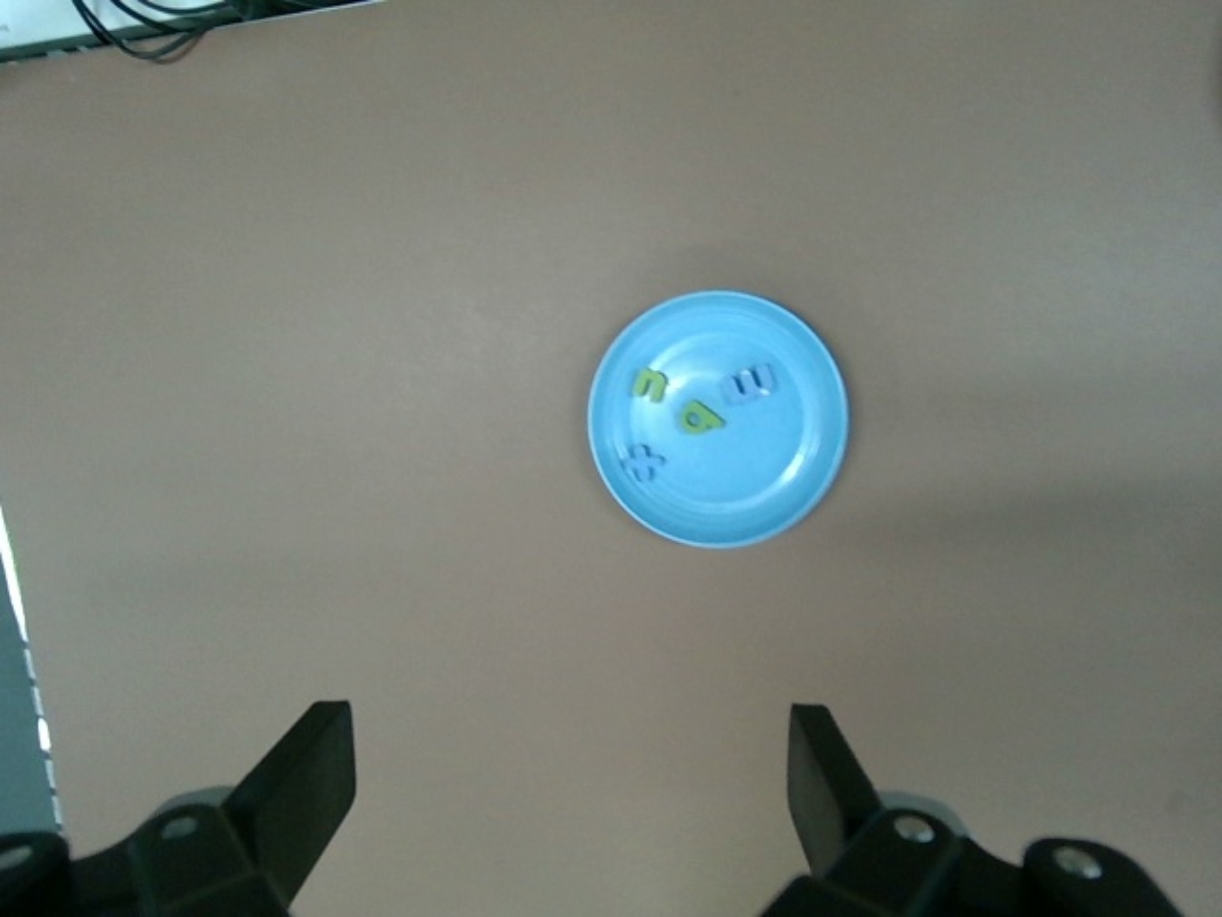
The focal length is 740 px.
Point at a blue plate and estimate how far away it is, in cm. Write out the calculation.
Location: (718, 402)
Edges: (602, 477), (833, 362)
Apparent size = sqrt((833 - 602)^2 + (477 - 362)^2) = 258 px
True size ≈ 19.8 cm
Distance = focal length * true size / apparent size = 740 * 19.8 / 258 = 56.8 cm
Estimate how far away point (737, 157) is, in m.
0.57
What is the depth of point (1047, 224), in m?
0.54
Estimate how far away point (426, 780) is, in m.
0.68
